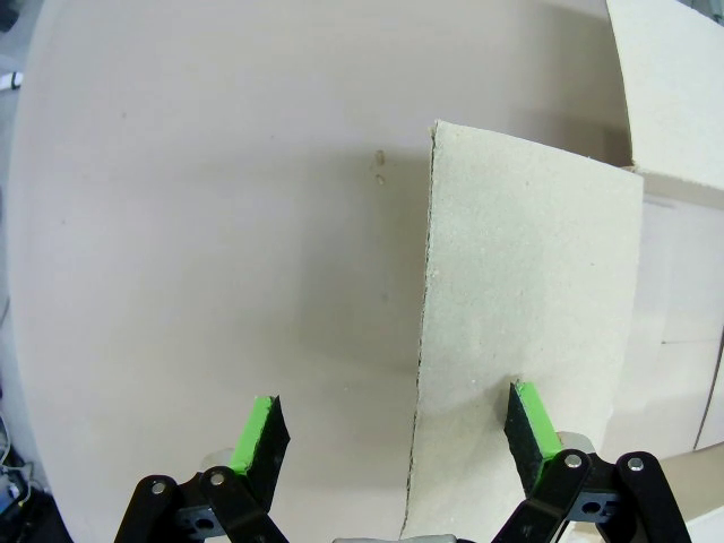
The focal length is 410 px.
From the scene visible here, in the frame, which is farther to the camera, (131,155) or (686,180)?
(131,155)

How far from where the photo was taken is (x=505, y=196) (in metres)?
0.140

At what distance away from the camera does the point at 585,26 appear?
248 mm

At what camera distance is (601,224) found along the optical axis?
0.149 meters

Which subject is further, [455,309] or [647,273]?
[647,273]

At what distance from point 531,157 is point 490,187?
0.069 ft

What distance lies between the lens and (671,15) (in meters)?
0.165

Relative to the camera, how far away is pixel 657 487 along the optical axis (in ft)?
0.238

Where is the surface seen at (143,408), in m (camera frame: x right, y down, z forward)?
(-0.177, 0.106, 0.289)

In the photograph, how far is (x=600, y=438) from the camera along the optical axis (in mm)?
156

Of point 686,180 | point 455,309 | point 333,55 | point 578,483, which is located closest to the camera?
point 578,483

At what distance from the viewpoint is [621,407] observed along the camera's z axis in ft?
0.963

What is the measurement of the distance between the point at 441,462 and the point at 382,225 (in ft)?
0.529

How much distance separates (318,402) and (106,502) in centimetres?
25.6

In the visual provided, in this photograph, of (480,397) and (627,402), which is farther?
(627,402)

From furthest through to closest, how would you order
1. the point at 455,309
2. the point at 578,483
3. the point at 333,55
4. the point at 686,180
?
1. the point at 333,55
2. the point at 686,180
3. the point at 455,309
4. the point at 578,483

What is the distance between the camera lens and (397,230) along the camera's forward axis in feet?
0.888

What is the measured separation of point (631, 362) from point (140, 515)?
349 millimetres

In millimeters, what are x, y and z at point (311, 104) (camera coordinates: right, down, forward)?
(-34, -116, 257)

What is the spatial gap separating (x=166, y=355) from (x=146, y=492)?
0.216 m

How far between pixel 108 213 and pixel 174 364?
0.126 metres

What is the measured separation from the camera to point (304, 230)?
0.270 metres

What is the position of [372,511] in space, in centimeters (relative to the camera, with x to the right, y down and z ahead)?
(0.9, 19.5, 30.4)
